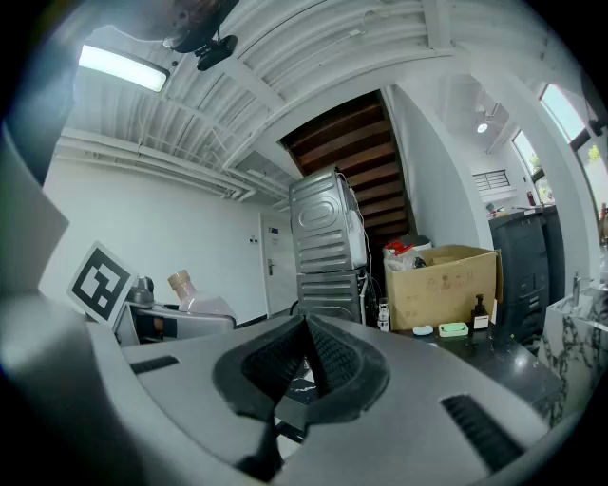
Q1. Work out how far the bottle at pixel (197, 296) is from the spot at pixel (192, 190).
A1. Best guess: 2.51 metres.

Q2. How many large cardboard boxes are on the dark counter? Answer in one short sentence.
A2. There is one large cardboard box on the counter.

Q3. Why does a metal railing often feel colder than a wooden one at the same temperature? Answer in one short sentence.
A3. Metal conducts heat away from your hand faster than wood does.

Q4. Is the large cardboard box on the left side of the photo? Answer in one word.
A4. No

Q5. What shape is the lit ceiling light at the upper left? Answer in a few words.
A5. A long rectangle

